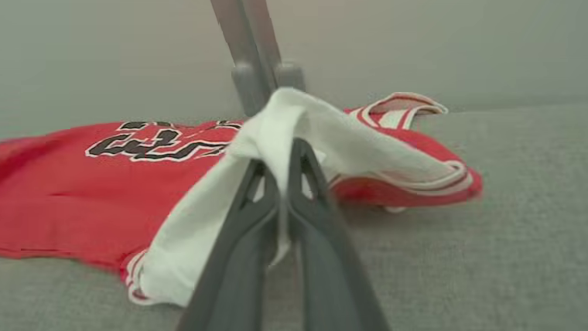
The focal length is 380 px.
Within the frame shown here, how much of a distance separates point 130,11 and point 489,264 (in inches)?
19.83

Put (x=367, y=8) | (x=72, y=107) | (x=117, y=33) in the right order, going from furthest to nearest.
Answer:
(x=72, y=107)
(x=117, y=33)
(x=367, y=8)

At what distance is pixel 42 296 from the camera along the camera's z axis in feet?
0.705

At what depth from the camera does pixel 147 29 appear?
50.8 cm

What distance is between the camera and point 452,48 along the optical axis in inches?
18.64

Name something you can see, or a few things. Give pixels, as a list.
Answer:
- white panel [206,230]

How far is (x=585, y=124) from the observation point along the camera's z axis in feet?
0.824

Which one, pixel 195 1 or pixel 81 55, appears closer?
pixel 195 1

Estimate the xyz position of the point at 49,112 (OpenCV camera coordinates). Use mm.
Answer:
(-441, -94, 652)

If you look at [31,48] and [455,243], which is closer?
[455,243]

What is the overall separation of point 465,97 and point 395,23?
152 mm

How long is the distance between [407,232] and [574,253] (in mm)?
77

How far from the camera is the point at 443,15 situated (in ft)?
1.451

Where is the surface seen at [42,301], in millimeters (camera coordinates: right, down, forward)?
(-142, 77, 212)

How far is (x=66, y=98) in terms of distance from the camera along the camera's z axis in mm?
621

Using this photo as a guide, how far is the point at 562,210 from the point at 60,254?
0.289m

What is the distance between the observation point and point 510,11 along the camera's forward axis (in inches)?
16.97

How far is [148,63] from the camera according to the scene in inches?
21.82
